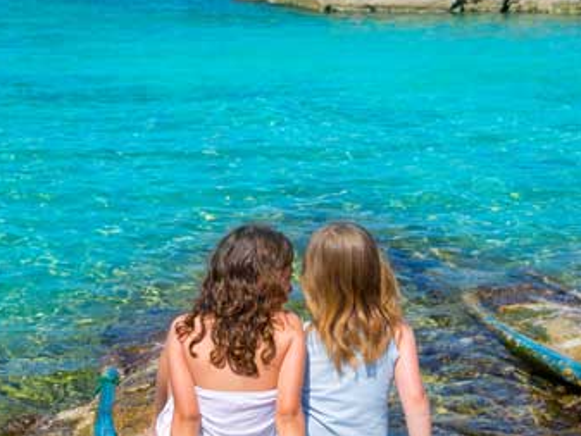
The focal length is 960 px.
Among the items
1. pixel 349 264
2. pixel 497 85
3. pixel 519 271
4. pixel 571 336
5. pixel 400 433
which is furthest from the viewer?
pixel 497 85

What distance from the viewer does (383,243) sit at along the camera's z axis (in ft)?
33.1

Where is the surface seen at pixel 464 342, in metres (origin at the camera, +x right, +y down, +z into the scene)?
(1.33, 0.94, 7.47)

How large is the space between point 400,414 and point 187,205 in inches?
229

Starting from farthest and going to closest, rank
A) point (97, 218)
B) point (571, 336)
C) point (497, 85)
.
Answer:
point (497, 85) > point (97, 218) > point (571, 336)

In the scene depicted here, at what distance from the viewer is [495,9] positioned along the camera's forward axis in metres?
32.8

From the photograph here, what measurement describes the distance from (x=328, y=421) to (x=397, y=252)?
5.78 meters

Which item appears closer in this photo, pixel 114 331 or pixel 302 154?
pixel 114 331

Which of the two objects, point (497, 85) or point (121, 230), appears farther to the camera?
point (497, 85)

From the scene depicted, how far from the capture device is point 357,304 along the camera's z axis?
387 cm

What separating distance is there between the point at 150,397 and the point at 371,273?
9.26 ft

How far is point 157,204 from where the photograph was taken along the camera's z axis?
11614 millimetres

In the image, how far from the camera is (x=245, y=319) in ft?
12.1

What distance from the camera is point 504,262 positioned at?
9611 millimetres

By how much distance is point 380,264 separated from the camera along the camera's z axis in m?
3.83

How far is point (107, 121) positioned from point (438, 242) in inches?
324

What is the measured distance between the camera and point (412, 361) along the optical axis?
13.4 ft

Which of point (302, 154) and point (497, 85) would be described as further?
point (497, 85)

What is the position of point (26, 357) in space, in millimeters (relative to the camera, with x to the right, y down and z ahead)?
(-2045, 1082, 7441)

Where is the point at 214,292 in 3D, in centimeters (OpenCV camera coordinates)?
(-29, 28, 368)

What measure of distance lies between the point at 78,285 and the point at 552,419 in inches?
182

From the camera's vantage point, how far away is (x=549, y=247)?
10.1m

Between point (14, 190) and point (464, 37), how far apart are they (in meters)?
18.4
